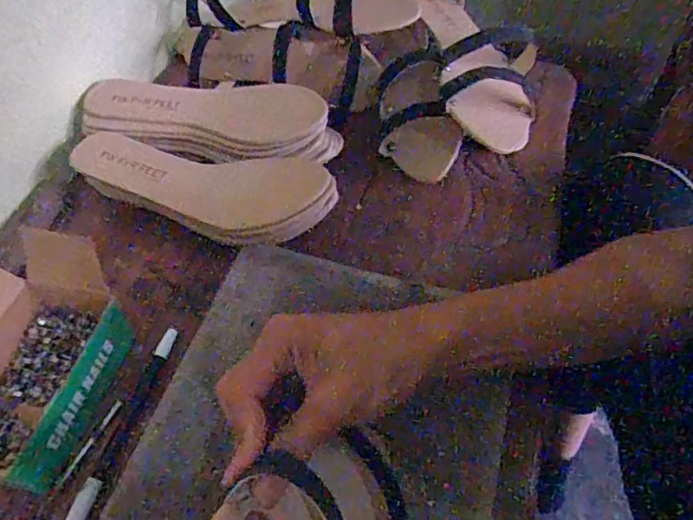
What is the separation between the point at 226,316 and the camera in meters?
0.391

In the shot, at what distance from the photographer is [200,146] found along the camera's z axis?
46.8cm

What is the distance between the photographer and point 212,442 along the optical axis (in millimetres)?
331

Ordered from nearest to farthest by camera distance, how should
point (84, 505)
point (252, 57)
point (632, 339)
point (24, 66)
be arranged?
point (84, 505) → point (632, 339) → point (24, 66) → point (252, 57)

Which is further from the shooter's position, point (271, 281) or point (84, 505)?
point (271, 281)

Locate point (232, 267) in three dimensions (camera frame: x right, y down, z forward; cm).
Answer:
(-8.9, 0.6, 41.4)

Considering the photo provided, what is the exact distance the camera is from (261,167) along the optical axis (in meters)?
0.440

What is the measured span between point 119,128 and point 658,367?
0.475 m

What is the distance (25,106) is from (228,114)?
0.170 meters

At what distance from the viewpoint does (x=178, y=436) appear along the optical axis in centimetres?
33.3

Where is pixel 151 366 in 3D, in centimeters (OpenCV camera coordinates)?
(-13.8, 7.5, 37.3)

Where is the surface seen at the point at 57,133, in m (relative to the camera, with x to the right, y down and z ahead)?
(-0.261, -0.114, 0.477)

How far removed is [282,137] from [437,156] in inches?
5.48

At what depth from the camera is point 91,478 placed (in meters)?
0.326

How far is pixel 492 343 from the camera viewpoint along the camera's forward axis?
0.396 m

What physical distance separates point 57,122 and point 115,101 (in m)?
0.054

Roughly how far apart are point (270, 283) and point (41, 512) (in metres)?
0.203

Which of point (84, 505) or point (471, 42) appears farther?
point (471, 42)

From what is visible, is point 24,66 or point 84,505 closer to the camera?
point 84,505

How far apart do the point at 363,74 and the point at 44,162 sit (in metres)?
0.303

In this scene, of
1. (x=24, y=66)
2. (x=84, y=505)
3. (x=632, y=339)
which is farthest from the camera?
(x=24, y=66)

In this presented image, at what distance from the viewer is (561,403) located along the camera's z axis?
379 millimetres

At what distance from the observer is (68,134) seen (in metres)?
0.485
